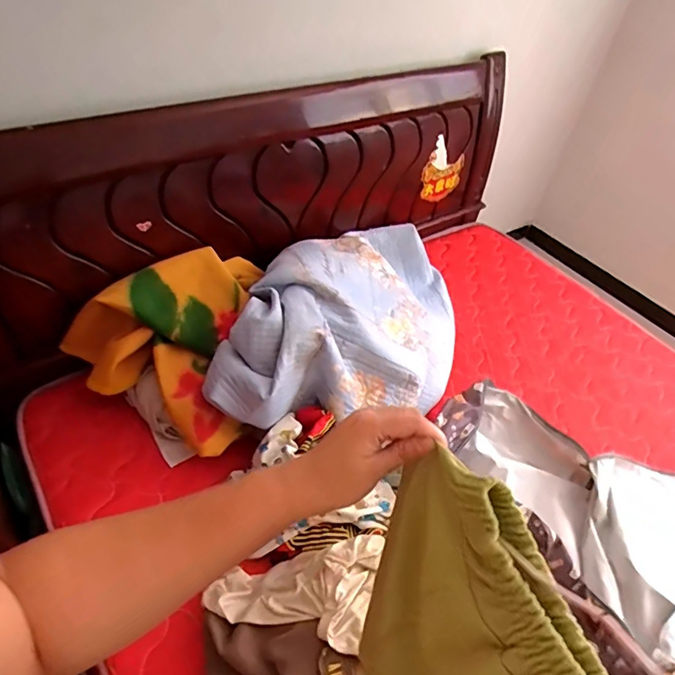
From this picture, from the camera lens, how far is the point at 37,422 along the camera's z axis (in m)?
1.168

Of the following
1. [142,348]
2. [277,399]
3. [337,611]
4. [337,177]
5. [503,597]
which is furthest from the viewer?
[337,177]

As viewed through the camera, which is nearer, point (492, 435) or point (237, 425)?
point (237, 425)

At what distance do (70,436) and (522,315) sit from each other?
1334 millimetres

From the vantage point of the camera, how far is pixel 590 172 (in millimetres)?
2214

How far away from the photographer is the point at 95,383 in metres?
1.129

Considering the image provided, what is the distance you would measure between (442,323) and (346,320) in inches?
17.29

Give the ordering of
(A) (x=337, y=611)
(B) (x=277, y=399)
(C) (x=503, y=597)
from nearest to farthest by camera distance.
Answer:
(C) (x=503, y=597) → (A) (x=337, y=611) → (B) (x=277, y=399)

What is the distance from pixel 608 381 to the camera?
1424mm

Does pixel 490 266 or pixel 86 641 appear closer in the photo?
pixel 86 641

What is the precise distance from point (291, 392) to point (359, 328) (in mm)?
214

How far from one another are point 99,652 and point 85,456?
83.2 cm

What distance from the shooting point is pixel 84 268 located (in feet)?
3.838

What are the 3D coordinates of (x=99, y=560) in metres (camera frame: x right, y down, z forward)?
(-0.171, 0.160, 0.349)

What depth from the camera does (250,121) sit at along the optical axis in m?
1.259

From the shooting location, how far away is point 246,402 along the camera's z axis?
1.015m

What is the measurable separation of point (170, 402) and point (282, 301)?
348 mm

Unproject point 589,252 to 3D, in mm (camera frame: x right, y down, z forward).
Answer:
(1232, -418, 2373)

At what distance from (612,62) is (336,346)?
1772 millimetres

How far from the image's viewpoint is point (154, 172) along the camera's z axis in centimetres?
114.1

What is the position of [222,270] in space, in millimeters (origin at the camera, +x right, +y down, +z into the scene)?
(-280, -163, 1177)

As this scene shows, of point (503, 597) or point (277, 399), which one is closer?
point (503, 597)

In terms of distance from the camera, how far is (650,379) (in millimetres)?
1429
